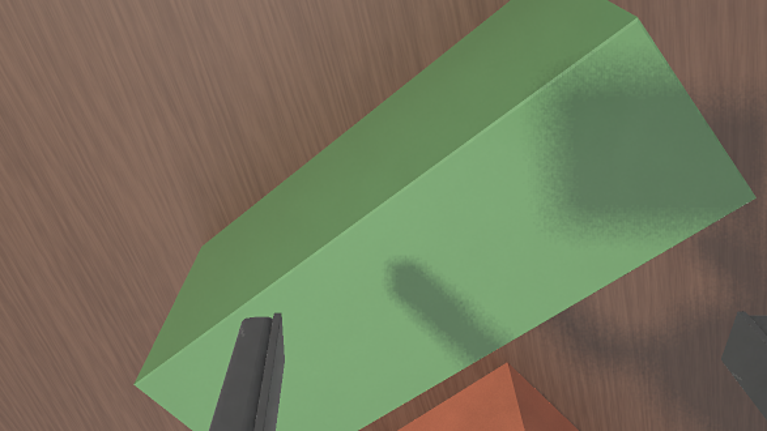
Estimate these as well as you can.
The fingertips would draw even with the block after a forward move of 56 mm.
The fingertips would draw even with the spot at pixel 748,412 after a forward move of 131 mm.
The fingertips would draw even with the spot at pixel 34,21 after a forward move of 148 mm.
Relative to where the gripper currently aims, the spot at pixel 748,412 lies 162 mm right and 156 mm down.
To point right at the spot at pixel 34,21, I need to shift 143 mm left and 23 mm up.
